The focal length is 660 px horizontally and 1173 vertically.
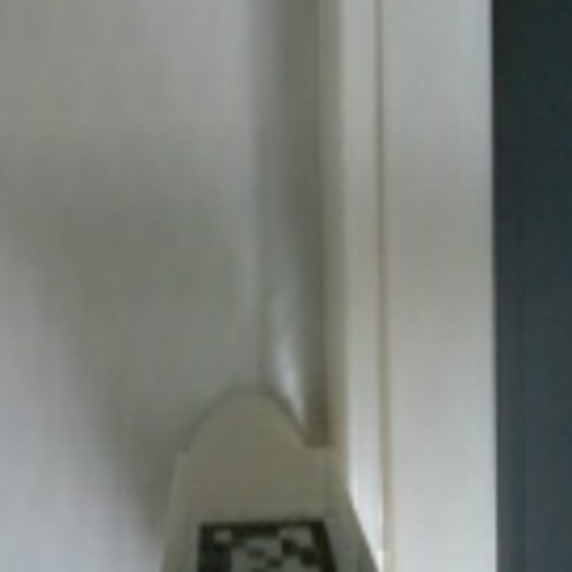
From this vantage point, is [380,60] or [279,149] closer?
[380,60]

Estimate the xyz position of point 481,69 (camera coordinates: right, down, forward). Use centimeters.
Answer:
(3.6, -2.3, 12.9)

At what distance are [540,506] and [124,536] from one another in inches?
3.94

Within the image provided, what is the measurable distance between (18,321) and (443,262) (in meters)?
0.092

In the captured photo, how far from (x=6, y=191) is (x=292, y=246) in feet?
0.211

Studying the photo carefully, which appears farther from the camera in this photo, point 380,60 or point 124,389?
point 124,389

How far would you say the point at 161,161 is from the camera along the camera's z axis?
5.82 inches

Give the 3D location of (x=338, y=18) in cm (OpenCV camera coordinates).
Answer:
(1.0, -2.8, 12.9)

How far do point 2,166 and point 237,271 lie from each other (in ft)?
0.177

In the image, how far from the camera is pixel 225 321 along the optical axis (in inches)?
5.96

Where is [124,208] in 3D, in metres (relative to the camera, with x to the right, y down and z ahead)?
(-0.036, -0.010, 0.147)

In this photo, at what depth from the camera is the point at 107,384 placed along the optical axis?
14.9 centimetres

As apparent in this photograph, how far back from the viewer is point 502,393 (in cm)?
16.3

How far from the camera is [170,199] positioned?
0.148m

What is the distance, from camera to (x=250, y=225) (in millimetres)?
151

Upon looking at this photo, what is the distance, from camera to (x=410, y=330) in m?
0.131

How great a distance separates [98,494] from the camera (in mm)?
150

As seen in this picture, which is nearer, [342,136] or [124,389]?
[342,136]

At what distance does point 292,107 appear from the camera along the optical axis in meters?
0.150

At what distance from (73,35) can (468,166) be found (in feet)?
0.276

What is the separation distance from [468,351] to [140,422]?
0.072 m
